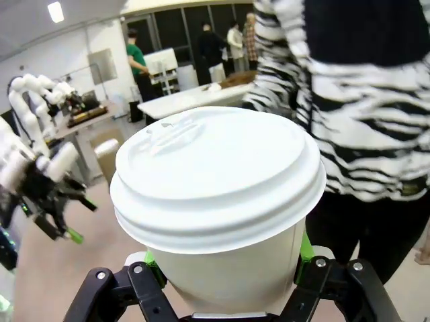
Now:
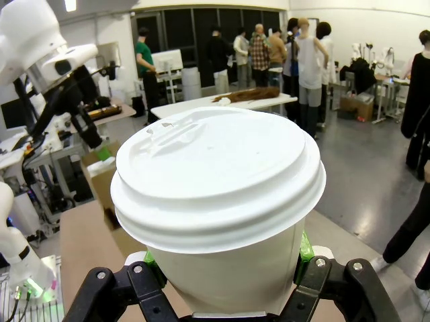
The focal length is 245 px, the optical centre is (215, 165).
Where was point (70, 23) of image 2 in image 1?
[61, 34]
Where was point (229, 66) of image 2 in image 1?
[224, 60]
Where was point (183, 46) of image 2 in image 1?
[177, 46]
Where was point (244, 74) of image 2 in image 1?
[241, 67]
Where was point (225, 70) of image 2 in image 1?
[220, 64]
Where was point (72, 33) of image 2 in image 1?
[64, 44]
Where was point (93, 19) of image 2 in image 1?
[83, 27]
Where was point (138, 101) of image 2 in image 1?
[136, 105]
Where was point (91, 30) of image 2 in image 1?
[82, 39]
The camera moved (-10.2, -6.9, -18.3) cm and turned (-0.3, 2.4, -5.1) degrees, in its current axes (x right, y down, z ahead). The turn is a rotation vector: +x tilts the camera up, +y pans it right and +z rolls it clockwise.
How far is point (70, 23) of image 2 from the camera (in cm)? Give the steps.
In image 1: (61, 34)
Lens distortion: too large to triangulate
Depth by eye ≈ 446.9 cm
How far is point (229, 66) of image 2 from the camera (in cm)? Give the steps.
In image 1: (224, 60)
Lens distortion: too large to triangulate
Depth by eye ≈ 455.8 cm
